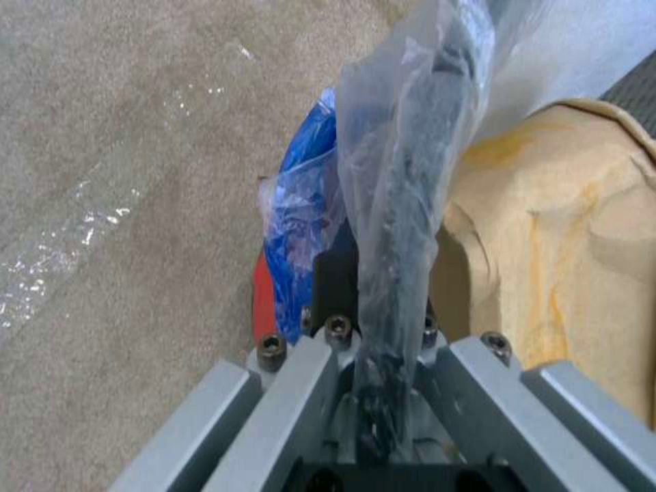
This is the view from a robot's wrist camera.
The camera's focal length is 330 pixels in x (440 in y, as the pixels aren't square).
Question: Give me the depth of the spot at (310, 370). Use a full sentence.
Answer: In camera coordinates, the spot at (310, 370) has a depth of 77 millimetres.

Question: How far off is the spot at (72, 255) from whoever took this picture? Use a full sentence.
Answer: The distance from the camera to the spot at (72, 255) is 284 millimetres.

Question: What distance is there between the spot at (72, 255) and the spot at (27, 177)? Use a full sentence.
Answer: Taking depth into account, the spot at (72, 255) and the spot at (27, 177) are 60 millimetres apart.

